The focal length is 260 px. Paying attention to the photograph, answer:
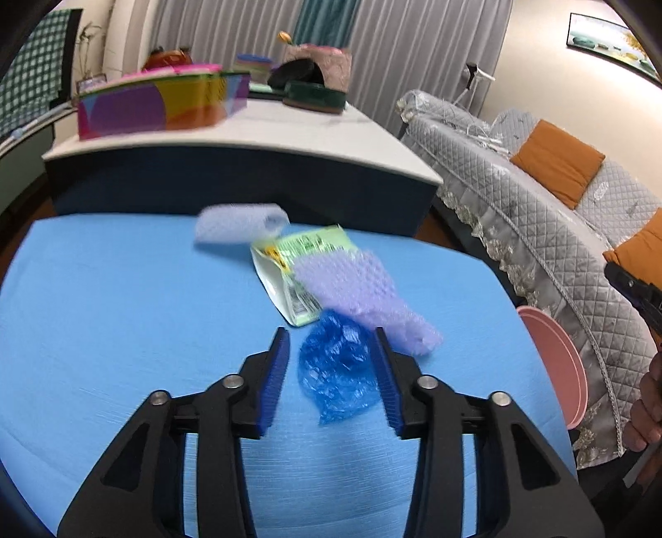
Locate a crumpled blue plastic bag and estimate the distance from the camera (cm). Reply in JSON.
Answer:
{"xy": [337, 368], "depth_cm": 17.4}

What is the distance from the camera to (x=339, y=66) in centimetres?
58.7

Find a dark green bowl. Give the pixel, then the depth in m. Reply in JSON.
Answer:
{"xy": [315, 93], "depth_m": 0.443}

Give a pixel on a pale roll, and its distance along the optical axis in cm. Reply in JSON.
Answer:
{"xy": [240, 224], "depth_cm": 22.1}

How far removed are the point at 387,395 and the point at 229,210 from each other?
0.218 m

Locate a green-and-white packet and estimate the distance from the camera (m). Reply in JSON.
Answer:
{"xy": [302, 302], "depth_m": 0.221}

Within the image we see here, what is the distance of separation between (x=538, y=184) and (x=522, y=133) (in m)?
0.622

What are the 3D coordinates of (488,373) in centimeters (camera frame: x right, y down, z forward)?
(16.0, 10.6, 20.9)

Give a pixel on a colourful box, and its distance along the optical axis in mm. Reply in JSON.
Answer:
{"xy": [157, 104], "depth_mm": 198}

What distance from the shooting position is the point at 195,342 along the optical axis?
0.565 feet

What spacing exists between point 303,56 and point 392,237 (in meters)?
0.647

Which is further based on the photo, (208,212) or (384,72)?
(384,72)

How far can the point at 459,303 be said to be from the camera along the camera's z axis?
27.6cm

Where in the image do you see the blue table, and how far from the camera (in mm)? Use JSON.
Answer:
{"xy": [124, 311], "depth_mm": 167}

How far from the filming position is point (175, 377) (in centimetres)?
14.7

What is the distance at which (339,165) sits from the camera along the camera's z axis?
256 millimetres

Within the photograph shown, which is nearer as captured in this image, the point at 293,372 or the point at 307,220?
the point at 293,372

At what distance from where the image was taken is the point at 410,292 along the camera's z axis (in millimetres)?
268

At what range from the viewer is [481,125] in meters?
1.377

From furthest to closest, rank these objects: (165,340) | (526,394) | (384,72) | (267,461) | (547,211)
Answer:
(384,72)
(547,211)
(526,394)
(165,340)
(267,461)

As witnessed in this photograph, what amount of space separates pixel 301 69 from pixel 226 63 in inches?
58.64

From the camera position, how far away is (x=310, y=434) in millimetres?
146

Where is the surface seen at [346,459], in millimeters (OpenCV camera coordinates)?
(10, 127, 136)
